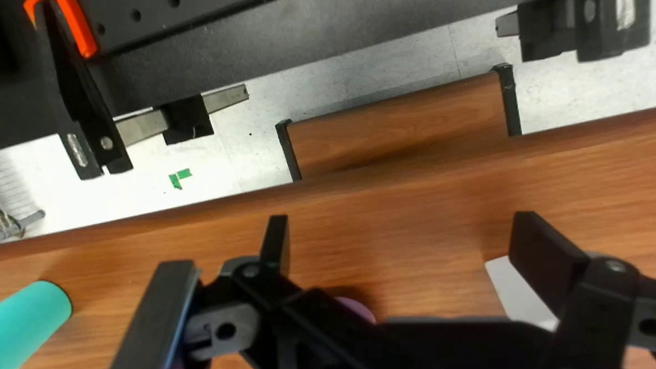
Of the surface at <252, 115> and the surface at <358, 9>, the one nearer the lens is the surface at <358, 9>.
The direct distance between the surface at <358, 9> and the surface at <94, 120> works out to 0.16 m.
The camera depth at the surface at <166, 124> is 0.31 m.
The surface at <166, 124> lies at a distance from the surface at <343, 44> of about 0.15 m.
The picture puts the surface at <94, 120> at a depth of 0.24 m.
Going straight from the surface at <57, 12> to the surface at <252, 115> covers 0.90 m.
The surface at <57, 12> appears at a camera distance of 0.23 m.
